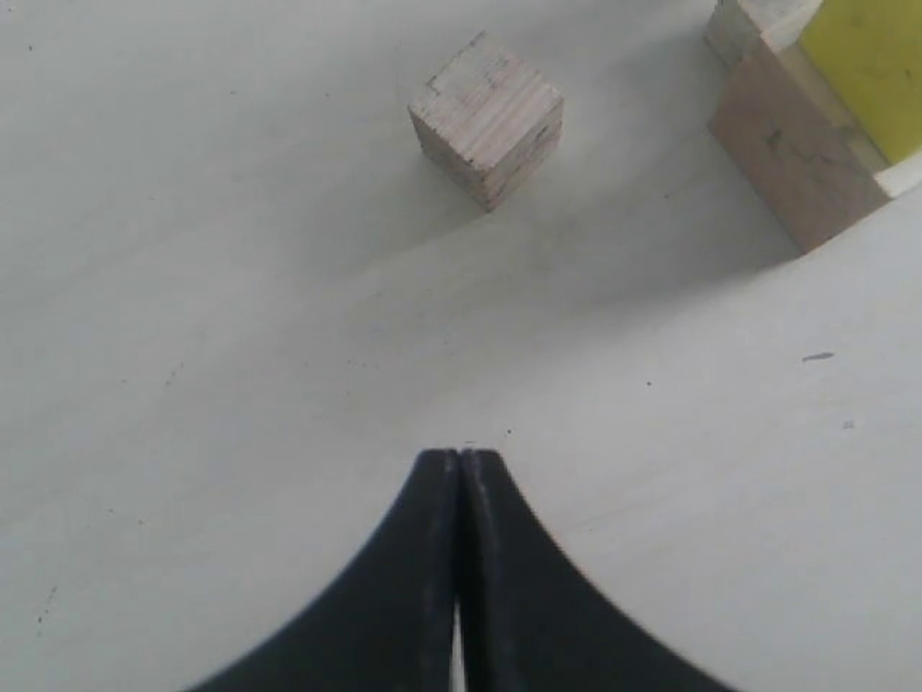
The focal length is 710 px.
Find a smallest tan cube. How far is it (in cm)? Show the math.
Position in the image: (487, 116)
Edge pixels: (442, 167), (534, 70)
Apparent size = √((534 - 442)² + (167 - 70)²) = 134 px
Real size ≈ 6.2 cm
Depth = focal length × real size / apparent size = 710 × 6.2 / 134 = 32.9 cm
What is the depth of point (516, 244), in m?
0.349
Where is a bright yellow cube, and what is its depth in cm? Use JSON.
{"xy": [862, 43], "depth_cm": 24.2}
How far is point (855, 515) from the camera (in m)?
0.313
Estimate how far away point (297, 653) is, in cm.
6.3
